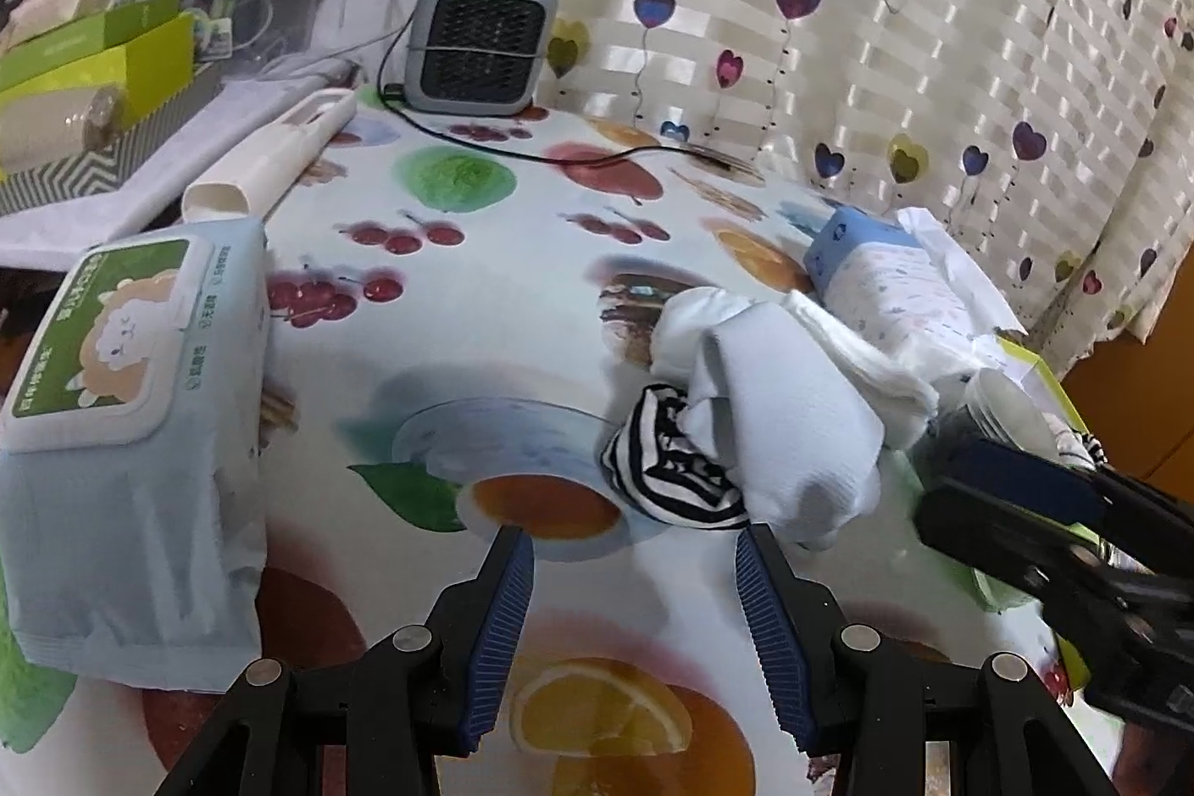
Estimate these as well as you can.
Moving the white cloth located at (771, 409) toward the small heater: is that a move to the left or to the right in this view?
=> left
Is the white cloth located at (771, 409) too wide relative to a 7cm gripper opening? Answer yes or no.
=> no
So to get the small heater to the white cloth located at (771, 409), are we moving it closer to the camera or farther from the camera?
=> closer
